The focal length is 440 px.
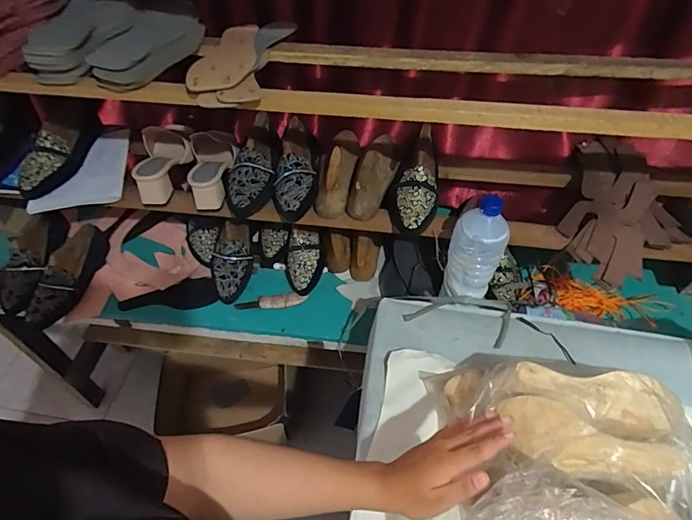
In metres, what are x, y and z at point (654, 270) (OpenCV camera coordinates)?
(0.674, 0.023, 0.946)

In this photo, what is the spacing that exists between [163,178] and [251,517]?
57.6 centimetres

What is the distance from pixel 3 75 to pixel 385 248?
2.297 feet

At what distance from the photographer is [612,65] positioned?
26.19 inches

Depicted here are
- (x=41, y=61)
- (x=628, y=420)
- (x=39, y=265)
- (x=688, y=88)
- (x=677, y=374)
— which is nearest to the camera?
(x=628, y=420)

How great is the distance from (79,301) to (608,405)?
929 mm

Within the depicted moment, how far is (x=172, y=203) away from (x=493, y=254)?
21.97 inches

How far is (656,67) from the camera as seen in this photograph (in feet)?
2.16

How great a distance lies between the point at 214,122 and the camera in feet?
3.33

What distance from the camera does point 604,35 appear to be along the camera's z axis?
0.73 metres

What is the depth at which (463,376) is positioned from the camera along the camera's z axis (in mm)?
625

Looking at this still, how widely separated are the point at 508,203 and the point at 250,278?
1.986 ft

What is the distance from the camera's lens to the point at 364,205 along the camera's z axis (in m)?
0.76

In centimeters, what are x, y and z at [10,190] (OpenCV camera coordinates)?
(-61.0, -12.7, 80.5)

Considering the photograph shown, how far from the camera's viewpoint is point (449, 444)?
0.46 meters

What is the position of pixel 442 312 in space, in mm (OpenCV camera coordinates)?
(162, 87, 731)

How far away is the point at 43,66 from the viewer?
567 millimetres

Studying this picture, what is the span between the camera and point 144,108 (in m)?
0.98

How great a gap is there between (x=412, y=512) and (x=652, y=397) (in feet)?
1.08

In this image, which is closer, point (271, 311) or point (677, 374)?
point (677, 374)

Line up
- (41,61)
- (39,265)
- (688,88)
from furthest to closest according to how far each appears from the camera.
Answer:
(39,265) > (688,88) > (41,61)

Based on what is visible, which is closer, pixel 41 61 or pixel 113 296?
pixel 41 61

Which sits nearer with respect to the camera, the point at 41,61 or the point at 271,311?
the point at 41,61
